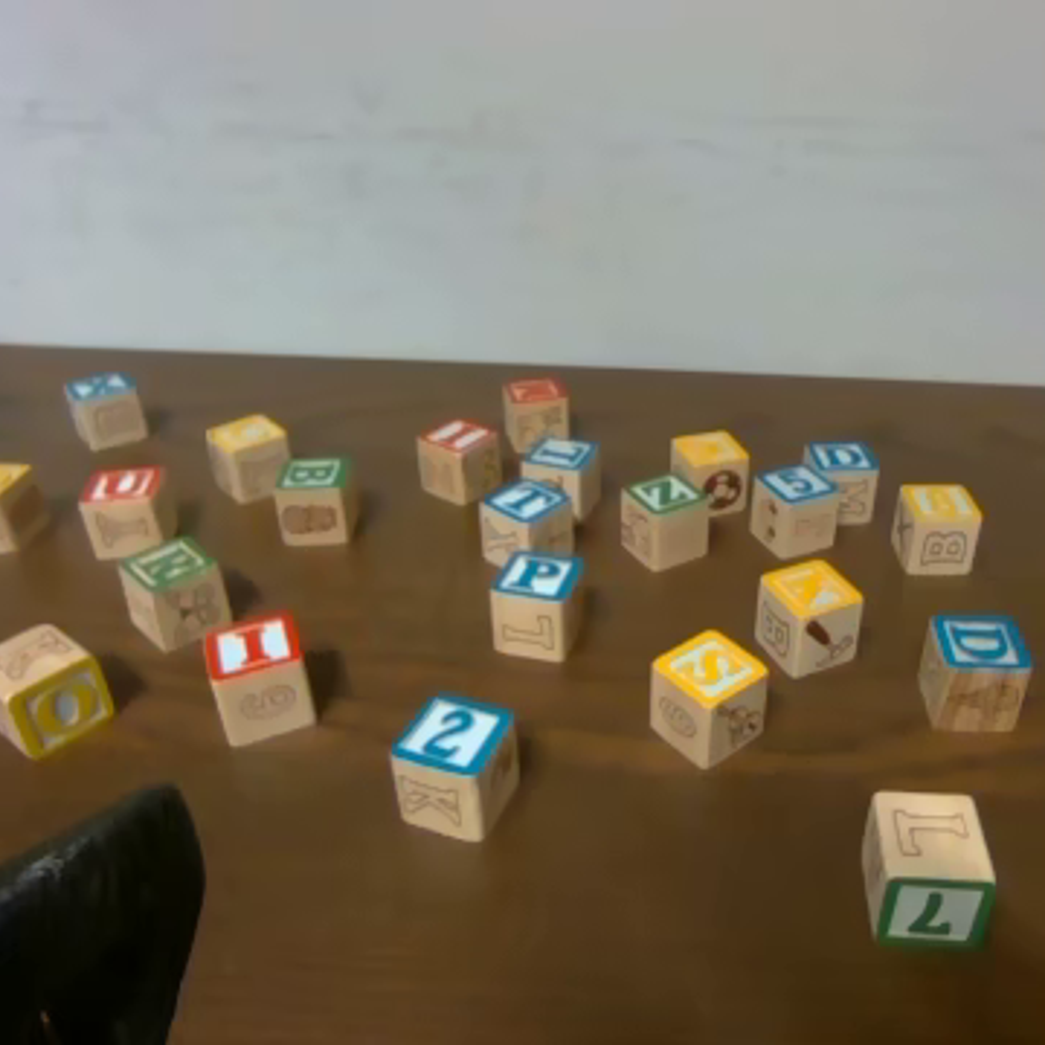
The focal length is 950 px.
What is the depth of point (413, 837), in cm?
29.4
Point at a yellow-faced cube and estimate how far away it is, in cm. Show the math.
Pixel: (706, 677)
Edge pixels: (656, 732), (759, 663)
Size in pixels = √((759 − 656)² + (732 − 663)²) = 124 px
Actual size ≈ 4.4 cm
Depth = focal length × actual size / size in pixels = 950 × 4.4 / 124 = 33.7 cm
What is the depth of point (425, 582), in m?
0.410
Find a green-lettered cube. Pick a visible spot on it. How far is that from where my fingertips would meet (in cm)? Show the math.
Where the fingertips would meet: at (659, 864), depth ≈ 9.5 cm
Green-lettered cube: at (924, 843), depth ≈ 25.5 cm
Forward = object depth − fingertip depth = 25.5 − 9.5 = 16.0 cm
Right of the fingertips ≈ 7.2 cm
Down from the fingertips ≈ 5.3 cm
Total distance = √(forward² + right² + down²) = √(16.0² + 7.2² + 5.3²) = 18.3 cm
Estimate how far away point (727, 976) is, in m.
0.255
